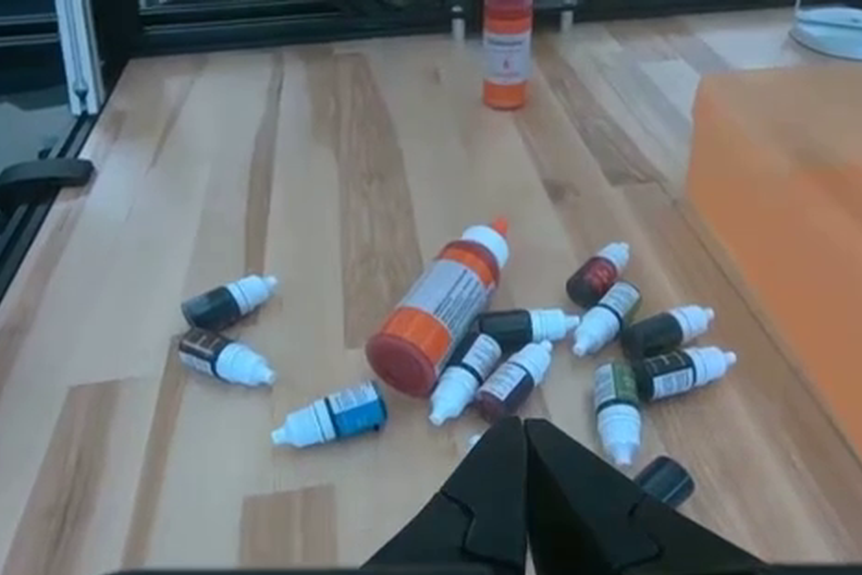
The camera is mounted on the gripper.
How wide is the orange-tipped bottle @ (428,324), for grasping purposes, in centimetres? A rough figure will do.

3

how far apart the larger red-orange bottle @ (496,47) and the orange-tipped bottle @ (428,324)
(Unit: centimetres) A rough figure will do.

28

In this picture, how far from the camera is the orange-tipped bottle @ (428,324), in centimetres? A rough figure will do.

27

